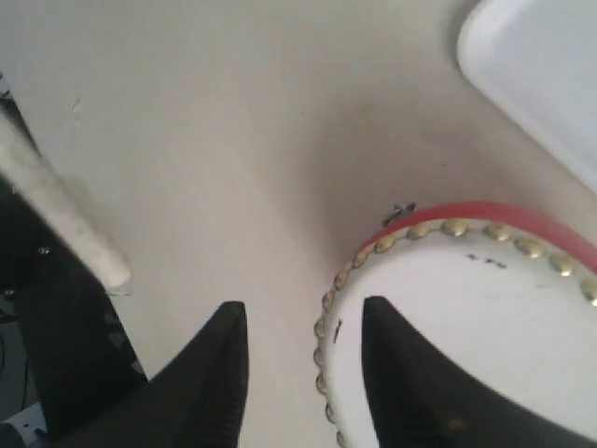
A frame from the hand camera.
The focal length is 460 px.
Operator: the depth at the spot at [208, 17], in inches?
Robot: 15.0 in, roughly.
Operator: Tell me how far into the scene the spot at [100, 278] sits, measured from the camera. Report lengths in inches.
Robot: That's 16.9 in.
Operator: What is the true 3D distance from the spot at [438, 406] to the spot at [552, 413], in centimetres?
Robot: I'd say 11.8 cm.
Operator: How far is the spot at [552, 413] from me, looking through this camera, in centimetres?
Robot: The spot at [552, 413] sits about 15.9 cm away.
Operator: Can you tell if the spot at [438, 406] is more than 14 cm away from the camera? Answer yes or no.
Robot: No.
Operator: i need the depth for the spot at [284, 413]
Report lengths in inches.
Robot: Roughly 12.8 in.
